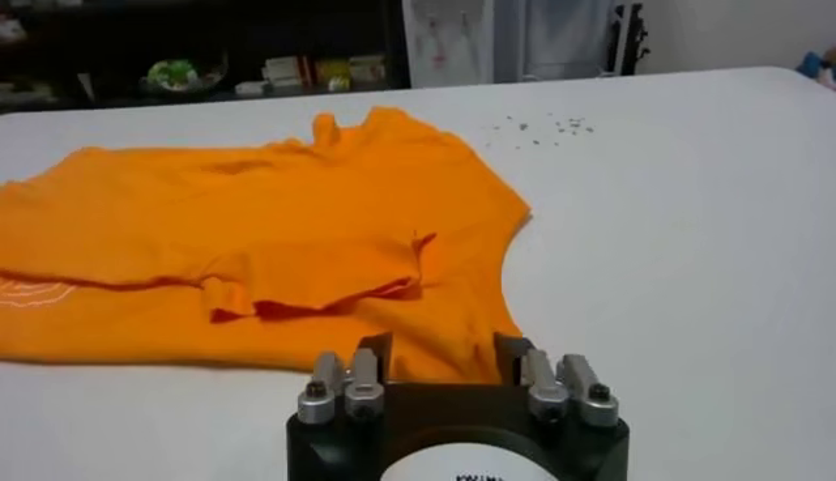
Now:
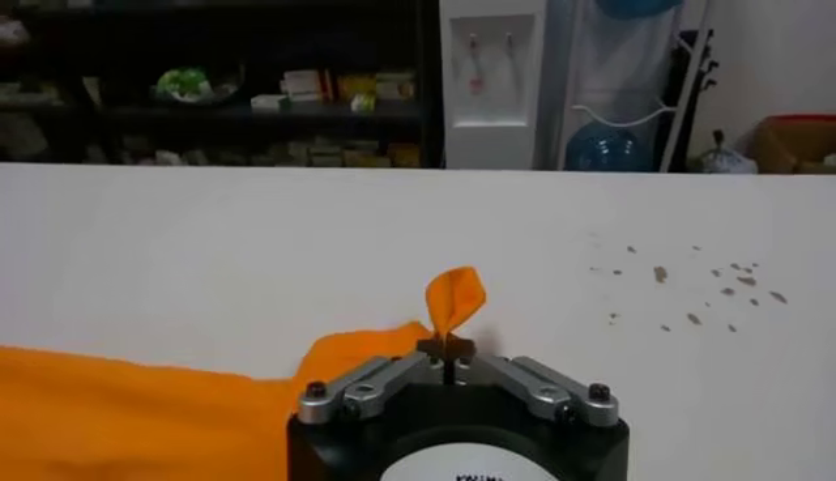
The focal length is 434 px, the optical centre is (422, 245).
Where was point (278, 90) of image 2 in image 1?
[260, 77]
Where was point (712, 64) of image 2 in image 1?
[643, 34]
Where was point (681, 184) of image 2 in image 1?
[554, 86]
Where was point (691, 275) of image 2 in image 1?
[543, 126]
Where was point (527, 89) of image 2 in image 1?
[482, 62]
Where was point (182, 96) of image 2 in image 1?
[171, 85]
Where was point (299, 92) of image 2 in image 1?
[280, 77]
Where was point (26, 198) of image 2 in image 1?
[79, 128]
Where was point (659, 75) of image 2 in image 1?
[601, 47]
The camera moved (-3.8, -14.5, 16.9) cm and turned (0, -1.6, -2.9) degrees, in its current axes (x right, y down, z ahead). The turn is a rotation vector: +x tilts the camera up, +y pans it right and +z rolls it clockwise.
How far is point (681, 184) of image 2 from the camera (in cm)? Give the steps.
Match in image 1: (554, 86)
Lens distortion: small
Corrected for the turn = (554, 86) rotated by (0, 1.6, 2.9) degrees = (575, 92)
Shift in x = 575 - 681 = -106 px
Pixels from centre = 575 - 422 = 153 px
Depth = (focal length * move right - pixels from centre * move ahead) / shift = (434 * (-3.8) - 153 * 16.9) / (-106) = (-1649.2 - 2585.7) / (-106) = -4234.9 / (-106) = 40.0 cm
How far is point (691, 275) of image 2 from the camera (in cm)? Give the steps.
Match in image 1: (543, 126)
Lens distortion: small
Corrected for the turn = (543, 126) rotated by (0, 1.6, 2.9) degrees = (562, 132)
Shift in y = 132 - 275 = -143 px
Pixels from centre = 132 - 245 = -113 px
Depth = (focal length * move down - pixels from centre * move ahead) / shift = (434 * (-14.5) - (-113) * 16.9) / (-143) = (-6293 - (-1909.7)) / (-143) = -4383.3 / (-143) = 30.7 cm
